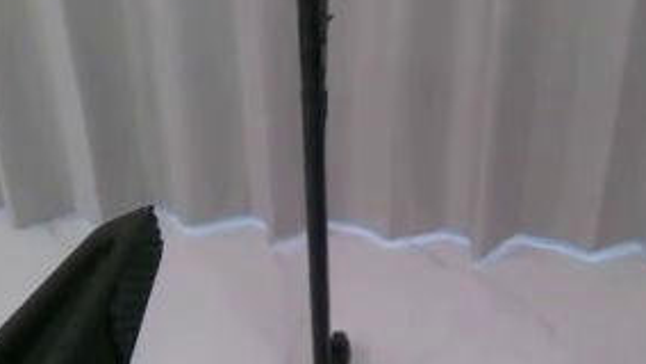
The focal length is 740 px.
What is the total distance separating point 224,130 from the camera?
1518 mm

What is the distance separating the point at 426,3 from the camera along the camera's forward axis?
1.340 meters

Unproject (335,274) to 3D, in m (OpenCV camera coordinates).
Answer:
(0.027, 0.181, 1.426)

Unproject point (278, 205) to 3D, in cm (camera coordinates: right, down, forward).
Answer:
(-8.6, 5.2, 151.9)

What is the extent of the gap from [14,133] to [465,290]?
3.077ft

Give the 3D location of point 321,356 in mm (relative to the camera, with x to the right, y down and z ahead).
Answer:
(0, 227, 948)

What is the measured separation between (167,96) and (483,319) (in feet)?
2.441

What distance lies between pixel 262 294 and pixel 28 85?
61.7 cm

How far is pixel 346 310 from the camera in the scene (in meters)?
1.306

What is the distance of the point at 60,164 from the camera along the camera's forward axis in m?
1.580

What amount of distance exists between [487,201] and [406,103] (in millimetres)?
253

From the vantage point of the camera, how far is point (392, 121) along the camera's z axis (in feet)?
4.724

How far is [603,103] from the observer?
135.3 cm

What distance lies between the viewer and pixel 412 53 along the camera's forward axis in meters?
1.380

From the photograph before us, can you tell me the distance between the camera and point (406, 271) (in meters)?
1.432

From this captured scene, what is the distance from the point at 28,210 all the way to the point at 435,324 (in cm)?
88.2

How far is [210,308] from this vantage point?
4.350 ft

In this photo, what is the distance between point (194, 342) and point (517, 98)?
73.3 cm
